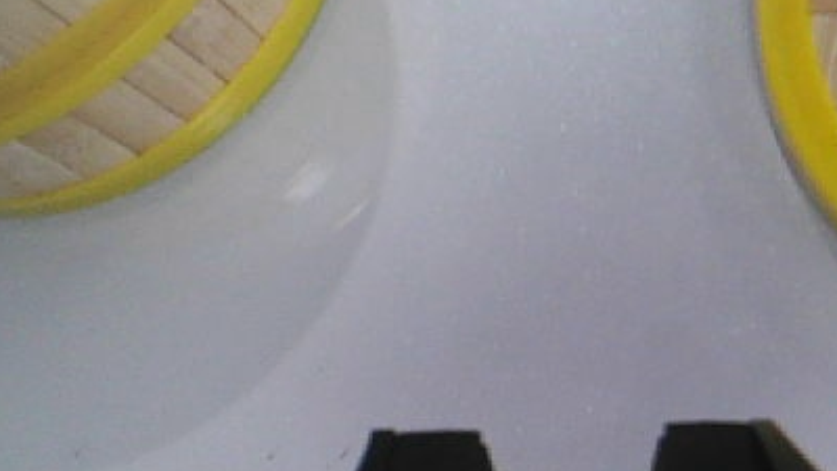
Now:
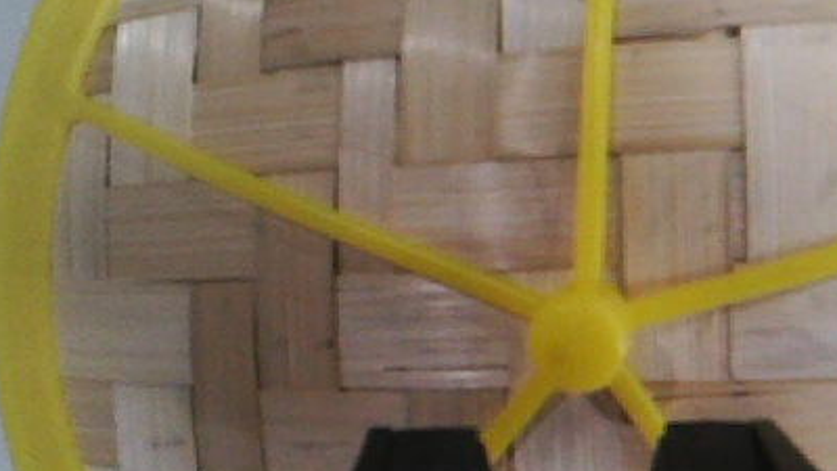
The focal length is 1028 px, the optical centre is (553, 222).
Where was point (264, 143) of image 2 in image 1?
out of view
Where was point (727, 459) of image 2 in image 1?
on the gripper
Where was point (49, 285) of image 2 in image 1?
out of view
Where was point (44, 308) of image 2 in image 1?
out of view
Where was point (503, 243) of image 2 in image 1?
out of view
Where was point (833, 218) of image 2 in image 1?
out of view
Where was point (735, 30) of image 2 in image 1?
out of view
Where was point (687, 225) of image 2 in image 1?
out of view
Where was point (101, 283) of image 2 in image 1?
out of view
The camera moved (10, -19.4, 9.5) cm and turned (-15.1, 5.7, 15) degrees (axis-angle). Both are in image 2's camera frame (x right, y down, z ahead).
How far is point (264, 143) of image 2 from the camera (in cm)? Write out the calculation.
Same point in image 1: out of view, so can't triangulate
Depth by eye ≈ 16.3 cm
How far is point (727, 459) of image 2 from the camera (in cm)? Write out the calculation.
Same point in image 1: it moves with the camera, so can't triangulate
Depth by eye ≈ 10.5 cm
